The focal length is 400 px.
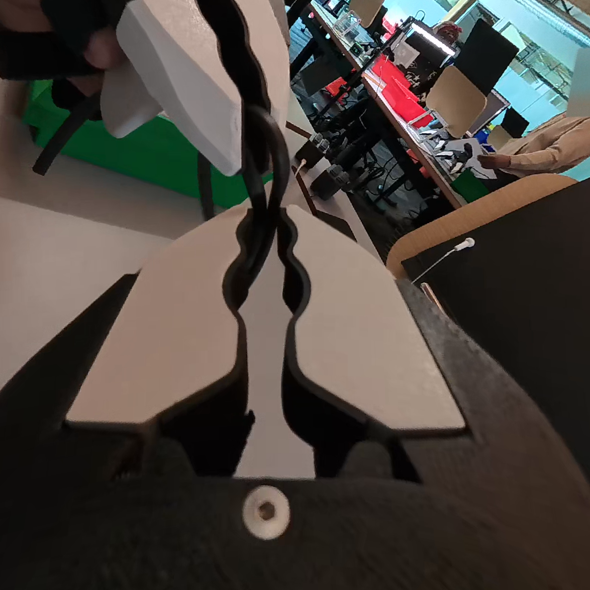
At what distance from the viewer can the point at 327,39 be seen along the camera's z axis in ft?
8.51

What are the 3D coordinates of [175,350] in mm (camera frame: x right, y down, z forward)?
(-23, 10, 78)

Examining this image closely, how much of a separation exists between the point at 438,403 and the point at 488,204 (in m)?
0.47

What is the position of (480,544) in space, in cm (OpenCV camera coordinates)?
(2.2, 2.9, 5.5)

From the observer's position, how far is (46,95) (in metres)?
0.34

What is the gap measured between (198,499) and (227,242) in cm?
6.5

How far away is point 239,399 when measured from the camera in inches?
3.15

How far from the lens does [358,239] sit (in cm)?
82.0

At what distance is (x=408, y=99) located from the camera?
213.7cm

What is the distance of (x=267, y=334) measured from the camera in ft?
1.59

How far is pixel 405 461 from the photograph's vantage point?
68 millimetres

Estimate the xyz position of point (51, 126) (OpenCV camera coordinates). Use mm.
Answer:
(-247, -171, 369)

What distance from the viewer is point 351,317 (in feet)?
0.29

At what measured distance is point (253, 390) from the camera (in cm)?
42.9
